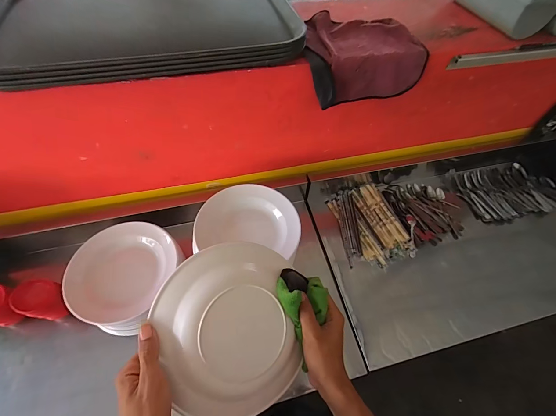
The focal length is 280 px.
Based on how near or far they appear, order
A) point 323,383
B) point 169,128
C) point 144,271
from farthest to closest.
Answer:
point 144,271, point 169,128, point 323,383

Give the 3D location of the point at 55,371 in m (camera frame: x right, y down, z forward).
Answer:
(-0.454, 0.334, 0.581)

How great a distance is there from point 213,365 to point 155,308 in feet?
0.318

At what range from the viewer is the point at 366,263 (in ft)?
2.530

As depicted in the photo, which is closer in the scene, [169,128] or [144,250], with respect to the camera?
[169,128]

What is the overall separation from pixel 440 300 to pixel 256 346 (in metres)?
0.571

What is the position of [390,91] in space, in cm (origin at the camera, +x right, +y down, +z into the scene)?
(25.3, -26.2, 62.3)

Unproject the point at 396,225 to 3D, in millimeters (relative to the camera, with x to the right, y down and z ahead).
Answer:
(338, 48, 792)

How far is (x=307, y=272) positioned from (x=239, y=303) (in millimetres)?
388

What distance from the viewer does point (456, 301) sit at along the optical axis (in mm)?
719

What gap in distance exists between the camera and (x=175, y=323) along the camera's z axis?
0.337m

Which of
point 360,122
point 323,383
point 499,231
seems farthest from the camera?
point 499,231

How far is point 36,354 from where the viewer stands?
0.605 meters

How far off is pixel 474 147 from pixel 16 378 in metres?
1.349

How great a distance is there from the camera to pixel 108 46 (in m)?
0.550

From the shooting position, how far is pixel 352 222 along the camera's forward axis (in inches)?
31.77

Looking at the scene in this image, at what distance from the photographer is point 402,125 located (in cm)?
75.0

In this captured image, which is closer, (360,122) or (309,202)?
(360,122)

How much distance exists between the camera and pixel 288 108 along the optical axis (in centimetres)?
61.5

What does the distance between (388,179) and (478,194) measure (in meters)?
0.285

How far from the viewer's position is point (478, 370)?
1399 millimetres

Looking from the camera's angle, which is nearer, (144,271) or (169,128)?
(169,128)

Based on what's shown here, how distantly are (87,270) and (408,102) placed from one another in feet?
2.769
